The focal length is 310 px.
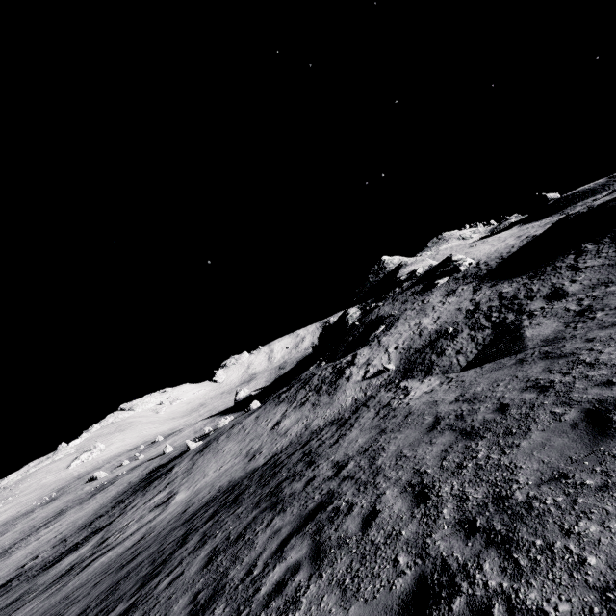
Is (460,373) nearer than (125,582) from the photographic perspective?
No

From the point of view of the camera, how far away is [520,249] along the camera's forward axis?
33.4 meters

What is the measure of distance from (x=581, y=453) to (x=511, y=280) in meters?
22.7

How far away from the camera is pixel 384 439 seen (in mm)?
9680

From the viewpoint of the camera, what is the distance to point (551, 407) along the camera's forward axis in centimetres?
611

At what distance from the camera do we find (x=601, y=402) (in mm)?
5371

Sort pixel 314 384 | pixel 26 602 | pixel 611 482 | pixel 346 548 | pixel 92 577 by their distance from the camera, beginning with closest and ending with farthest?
1. pixel 611 482
2. pixel 346 548
3. pixel 92 577
4. pixel 26 602
5. pixel 314 384

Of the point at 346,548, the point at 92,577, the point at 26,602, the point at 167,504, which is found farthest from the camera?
the point at 167,504

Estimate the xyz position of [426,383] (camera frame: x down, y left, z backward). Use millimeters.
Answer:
(3712, -5840, -15133)

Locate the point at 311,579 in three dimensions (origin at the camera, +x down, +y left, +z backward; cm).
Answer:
(432, -5, -489)

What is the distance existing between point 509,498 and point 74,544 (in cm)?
2824

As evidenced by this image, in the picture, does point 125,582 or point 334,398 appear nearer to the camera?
point 125,582

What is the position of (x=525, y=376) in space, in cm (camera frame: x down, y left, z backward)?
(192, -604, -858)

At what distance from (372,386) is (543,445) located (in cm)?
1558

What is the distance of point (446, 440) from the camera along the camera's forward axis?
287 inches

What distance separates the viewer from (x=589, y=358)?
24.6ft

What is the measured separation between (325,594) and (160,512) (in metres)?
18.0

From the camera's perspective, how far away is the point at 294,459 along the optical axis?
1325 centimetres

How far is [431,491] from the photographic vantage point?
5.55 m

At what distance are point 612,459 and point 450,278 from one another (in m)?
39.9

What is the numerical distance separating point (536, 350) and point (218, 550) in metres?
11.6

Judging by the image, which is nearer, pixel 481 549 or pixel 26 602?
pixel 481 549

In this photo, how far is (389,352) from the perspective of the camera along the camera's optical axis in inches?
966
